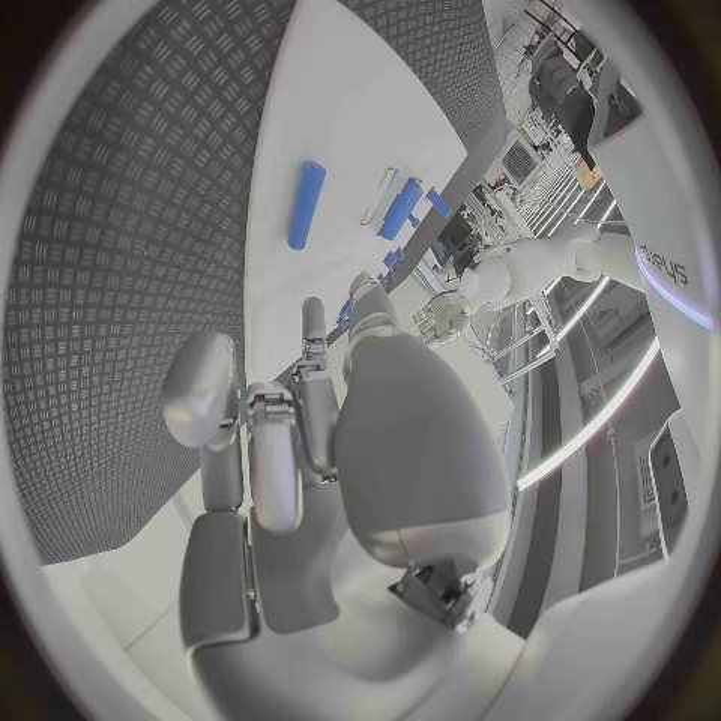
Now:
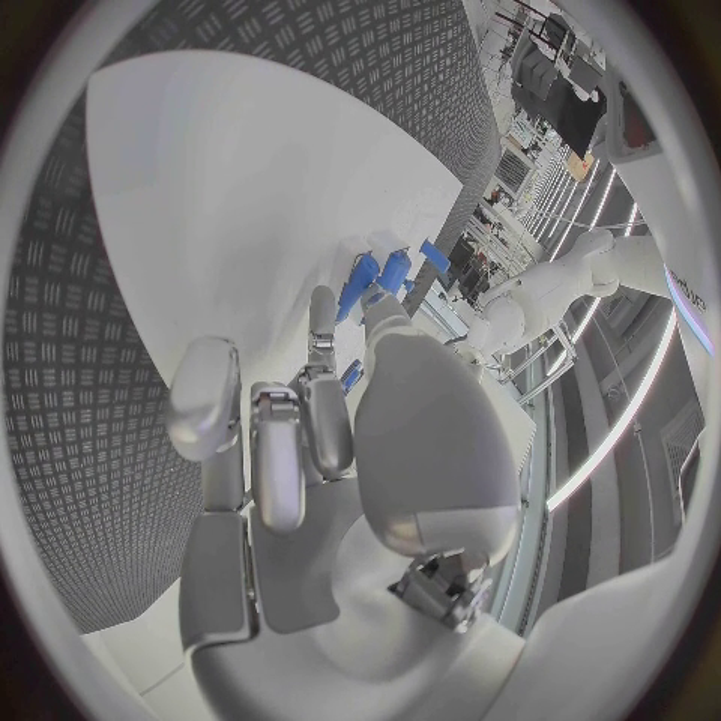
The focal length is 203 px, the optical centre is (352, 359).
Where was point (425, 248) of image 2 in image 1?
[432, 196]
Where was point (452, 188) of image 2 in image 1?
[458, 151]
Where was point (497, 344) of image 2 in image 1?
[484, 298]
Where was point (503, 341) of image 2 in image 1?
[490, 295]
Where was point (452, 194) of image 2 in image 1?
[457, 158]
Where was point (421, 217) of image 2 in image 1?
[430, 164]
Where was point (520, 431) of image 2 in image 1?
[498, 409]
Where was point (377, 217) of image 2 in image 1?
[401, 148]
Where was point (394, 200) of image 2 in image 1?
[414, 140]
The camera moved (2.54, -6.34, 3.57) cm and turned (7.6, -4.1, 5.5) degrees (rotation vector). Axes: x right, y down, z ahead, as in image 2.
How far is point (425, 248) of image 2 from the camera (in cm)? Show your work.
Match in image 1: (432, 196)
Lens distortion: too large to triangulate
Depth by eye ≈ 23.8 cm
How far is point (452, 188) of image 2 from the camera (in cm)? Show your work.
Match in image 1: (458, 151)
Lens distortion: too large to triangulate
Depth by eye ≈ 22.0 cm
